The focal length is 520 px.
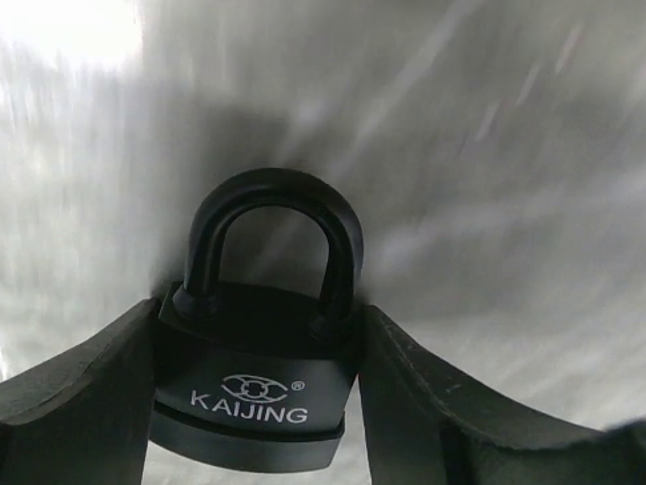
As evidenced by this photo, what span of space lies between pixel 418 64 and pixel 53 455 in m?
0.10

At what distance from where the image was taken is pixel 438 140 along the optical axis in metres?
0.12

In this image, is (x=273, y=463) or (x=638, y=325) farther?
(x=638, y=325)

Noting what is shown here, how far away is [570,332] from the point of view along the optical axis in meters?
0.16

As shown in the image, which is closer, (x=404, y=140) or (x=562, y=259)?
(x=404, y=140)

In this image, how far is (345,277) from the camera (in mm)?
124

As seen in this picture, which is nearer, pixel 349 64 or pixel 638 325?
pixel 349 64

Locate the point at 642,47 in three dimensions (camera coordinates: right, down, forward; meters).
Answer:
(0.065, -0.040, 0.111)

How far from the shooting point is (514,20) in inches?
4.21

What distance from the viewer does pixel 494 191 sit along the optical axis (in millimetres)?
131

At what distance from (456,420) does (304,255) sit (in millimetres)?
76

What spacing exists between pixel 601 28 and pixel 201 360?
112 millimetres

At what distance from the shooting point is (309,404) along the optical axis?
13.2 cm

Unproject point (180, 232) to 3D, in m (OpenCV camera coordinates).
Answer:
(-0.037, -0.003, 0.135)

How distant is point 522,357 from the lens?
0.17 metres

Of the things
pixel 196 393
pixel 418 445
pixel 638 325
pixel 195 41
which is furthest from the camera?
pixel 638 325

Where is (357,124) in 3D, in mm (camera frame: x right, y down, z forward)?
(8, -26, 119)

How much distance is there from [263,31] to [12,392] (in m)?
0.08

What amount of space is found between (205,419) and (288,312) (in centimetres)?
3.5

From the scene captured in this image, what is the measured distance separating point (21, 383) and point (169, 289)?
0.05 m

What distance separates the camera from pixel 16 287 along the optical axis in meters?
0.14

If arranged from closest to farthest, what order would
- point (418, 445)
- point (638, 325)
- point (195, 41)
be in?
point (418, 445)
point (195, 41)
point (638, 325)

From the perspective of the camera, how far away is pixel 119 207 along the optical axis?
12.9 cm
